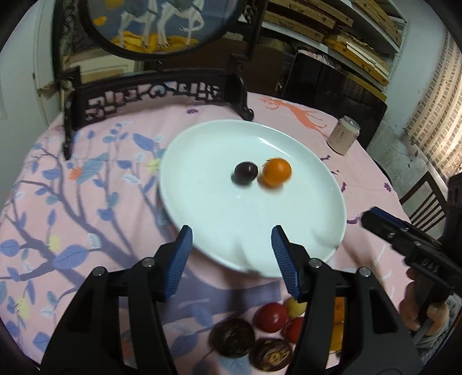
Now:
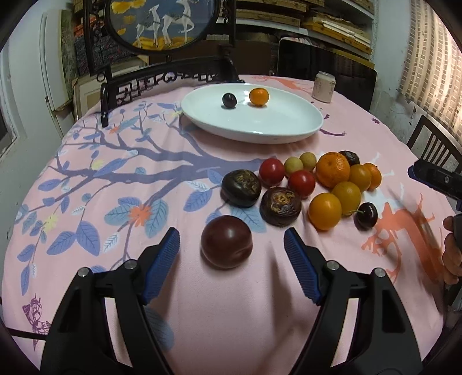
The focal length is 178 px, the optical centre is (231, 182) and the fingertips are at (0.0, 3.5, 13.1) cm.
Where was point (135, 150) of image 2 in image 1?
[97, 237]
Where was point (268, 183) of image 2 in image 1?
[264, 332]
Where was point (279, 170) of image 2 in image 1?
[280, 320]
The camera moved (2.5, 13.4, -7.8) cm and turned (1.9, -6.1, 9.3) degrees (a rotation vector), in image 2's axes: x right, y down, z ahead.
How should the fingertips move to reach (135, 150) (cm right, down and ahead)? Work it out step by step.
Match in image 1: (97, 237)
Lens distortion: too large to triangulate
Depth by eye ≈ 23.6 cm
Right of the camera ≈ -14.4 cm
Down from the camera ≈ -4.8 cm
Offset = (right, down, depth) - fingertips = (-14.4, -4.8, 23.6) - (0.0, 3.5, 13.1) = (-14.4, -8.3, 10.5) cm
Would closing now pinch that exact spot? no
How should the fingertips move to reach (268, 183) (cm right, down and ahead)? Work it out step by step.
Match in image 1: (264, 332)
Lens distortion: too large to triangulate
Depth by eye ≈ 18.7 cm
Right of the camera ≈ 4.1 cm
Down from the camera ≈ 0.1 cm
Offset = (right, down, depth) - fingertips = (4.1, 0.1, 18.7) - (0.0, 3.5, 13.1) = (4.1, -3.4, 5.6) cm
Would closing now pinch that exact spot? no
